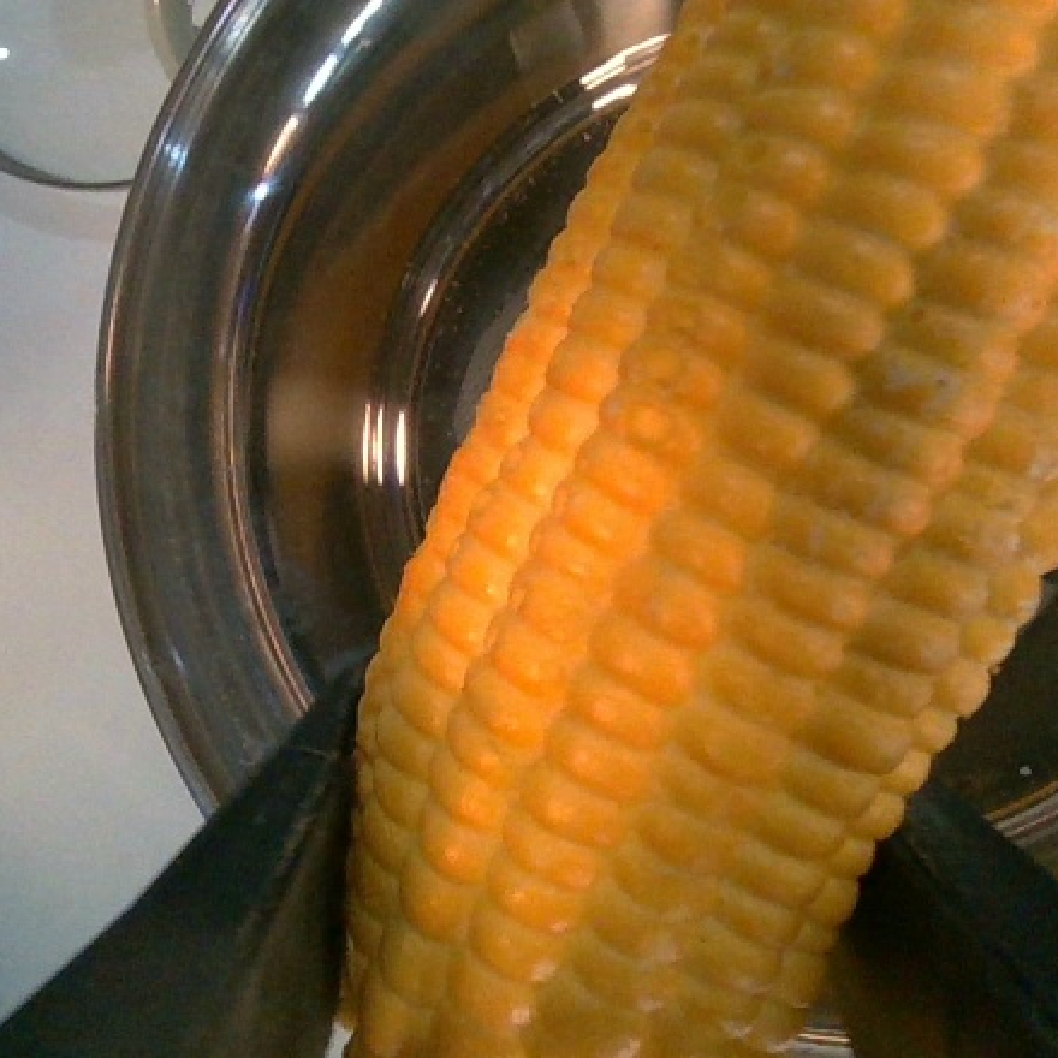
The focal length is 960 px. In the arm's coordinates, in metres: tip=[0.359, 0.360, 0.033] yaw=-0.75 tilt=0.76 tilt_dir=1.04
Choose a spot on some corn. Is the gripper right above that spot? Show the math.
Corn: pixel (907, 222)
Spot straight below the gripper: (573, 706)
Error right in the image: about 0.027 m
Error up in the image: about 0.033 m
Image right, in the arm's axes = (cos(yaw), sin(yaw)) = (cos(-0.75), sin(-0.75)) = (0.732, -0.682)
Image up, in the arm's axes = (-sin(yaw), cos(yaw)) = (0.682, 0.732)
Move = error right * image right + error up * image up = 0.027 * (0.732, -0.682) + 0.033 * (0.682, 0.732) = (0.042, 0.006) m
Goal = tip + move = (0.359, 0.360) + (0.042, 0.006) = (0.401, 0.366) m
Length of the move = sqrt(0.042^2 + 0.006^2) = 0.042 m
Lined up (within 0.02 m)? 0.042 >= 0.02, so no
